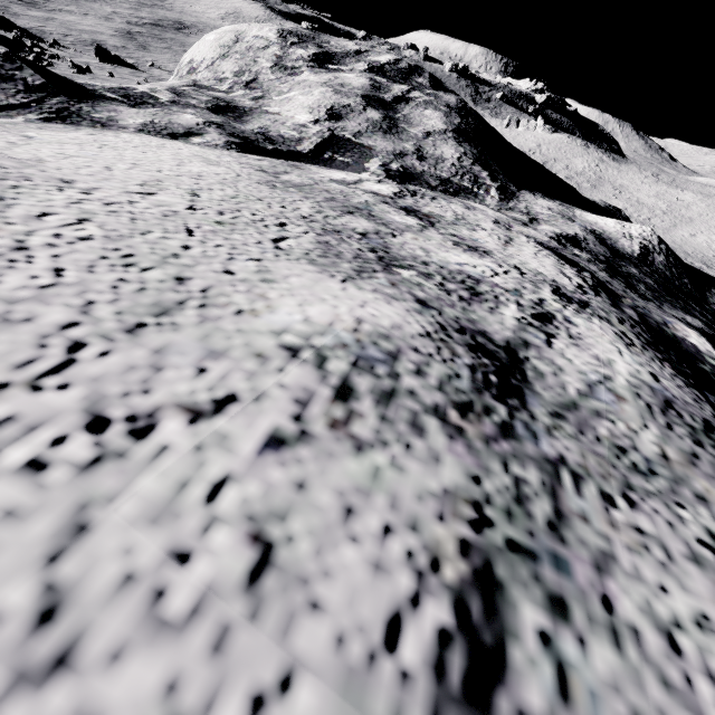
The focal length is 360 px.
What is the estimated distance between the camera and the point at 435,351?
772 millimetres

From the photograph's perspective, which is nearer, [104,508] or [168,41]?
[104,508]

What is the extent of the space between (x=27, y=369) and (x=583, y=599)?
756 millimetres

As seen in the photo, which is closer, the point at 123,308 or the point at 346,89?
the point at 123,308

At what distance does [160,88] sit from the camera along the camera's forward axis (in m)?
3.34

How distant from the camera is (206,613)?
0.31 metres

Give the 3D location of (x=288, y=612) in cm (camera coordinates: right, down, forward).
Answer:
(-6, 24, 33)

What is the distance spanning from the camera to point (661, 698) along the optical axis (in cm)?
38

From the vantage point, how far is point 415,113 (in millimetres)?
3916

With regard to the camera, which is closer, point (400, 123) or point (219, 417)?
point (219, 417)

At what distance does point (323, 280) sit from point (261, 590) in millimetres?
680

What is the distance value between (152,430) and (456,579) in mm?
398

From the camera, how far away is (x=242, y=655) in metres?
0.30

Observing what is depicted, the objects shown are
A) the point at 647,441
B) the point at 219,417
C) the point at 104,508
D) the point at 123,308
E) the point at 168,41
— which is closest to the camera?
the point at 104,508

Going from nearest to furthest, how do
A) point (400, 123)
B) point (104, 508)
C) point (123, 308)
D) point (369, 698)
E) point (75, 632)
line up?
point (75, 632), point (369, 698), point (104, 508), point (123, 308), point (400, 123)

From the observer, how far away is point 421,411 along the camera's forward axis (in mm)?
603

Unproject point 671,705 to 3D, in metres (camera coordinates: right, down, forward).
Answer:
(0.33, 0.37, 0.38)

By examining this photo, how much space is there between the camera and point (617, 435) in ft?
2.45

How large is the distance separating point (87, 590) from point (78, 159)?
4.85ft

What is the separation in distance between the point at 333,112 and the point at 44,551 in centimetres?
400

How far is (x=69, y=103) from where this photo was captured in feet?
7.66

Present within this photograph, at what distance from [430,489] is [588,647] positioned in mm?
229

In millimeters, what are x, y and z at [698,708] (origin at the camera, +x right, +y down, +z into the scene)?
(365, 376, 382)
